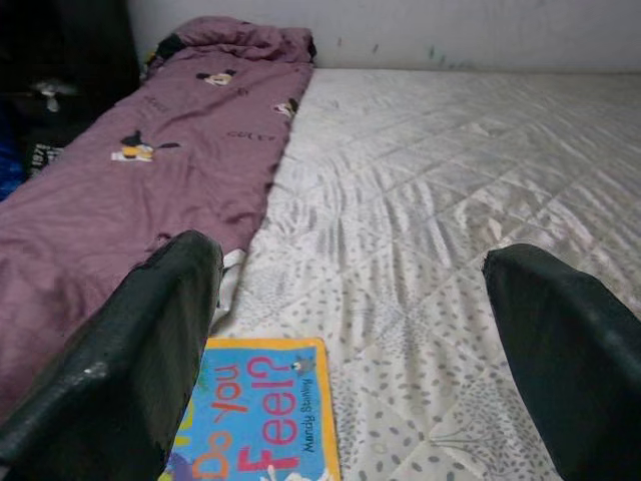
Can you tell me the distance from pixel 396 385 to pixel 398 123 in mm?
696

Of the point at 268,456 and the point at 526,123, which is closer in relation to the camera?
the point at 268,456

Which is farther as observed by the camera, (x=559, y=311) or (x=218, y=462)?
(x=218, y=462)

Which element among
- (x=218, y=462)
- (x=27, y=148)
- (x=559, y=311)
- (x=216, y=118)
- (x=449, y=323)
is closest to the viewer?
(x=559, y=311)

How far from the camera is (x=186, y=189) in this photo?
631 mm

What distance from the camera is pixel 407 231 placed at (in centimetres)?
57.5

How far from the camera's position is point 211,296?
0.307 ft

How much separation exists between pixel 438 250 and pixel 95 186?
1.734 feet

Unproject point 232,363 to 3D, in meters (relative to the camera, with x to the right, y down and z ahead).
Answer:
(-0.082, 0.118, 0.375)

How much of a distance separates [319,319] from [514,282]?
362 mm

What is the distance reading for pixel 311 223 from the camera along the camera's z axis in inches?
23.37

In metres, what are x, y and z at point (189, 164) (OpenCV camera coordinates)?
(-0.228, -0.121, 0.705)

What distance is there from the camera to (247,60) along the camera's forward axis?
1246mm

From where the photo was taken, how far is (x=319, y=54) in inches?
53.26

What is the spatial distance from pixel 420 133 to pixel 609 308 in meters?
0.866

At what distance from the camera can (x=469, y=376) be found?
379 mm

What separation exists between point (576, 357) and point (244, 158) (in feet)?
2.315

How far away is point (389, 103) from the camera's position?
3.463 feet

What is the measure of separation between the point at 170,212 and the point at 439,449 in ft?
1.438

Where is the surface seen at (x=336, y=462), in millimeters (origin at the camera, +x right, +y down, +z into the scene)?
(11, 171, 305)

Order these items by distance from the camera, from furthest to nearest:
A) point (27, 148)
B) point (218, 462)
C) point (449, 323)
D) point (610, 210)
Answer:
point (27, 148)
point (610, 210)
point (449, 323)
point (218, 462)

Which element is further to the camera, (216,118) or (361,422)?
(216,118)

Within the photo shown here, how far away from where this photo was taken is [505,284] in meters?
0.093
